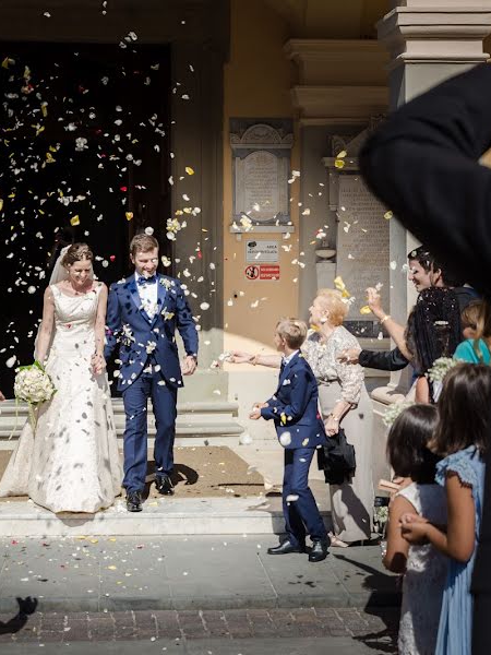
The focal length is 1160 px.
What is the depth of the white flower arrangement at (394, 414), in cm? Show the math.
Endpoints: (411, 401), (386, 427)
Actual size ≈ 16.7 cm
Size in pixels = √((411 - 386)² + (427 - 401)²) = 36 px
Depth = focal length × actual size / size in pixels = 1160 × 16.7 / 36 = 538.1 cm
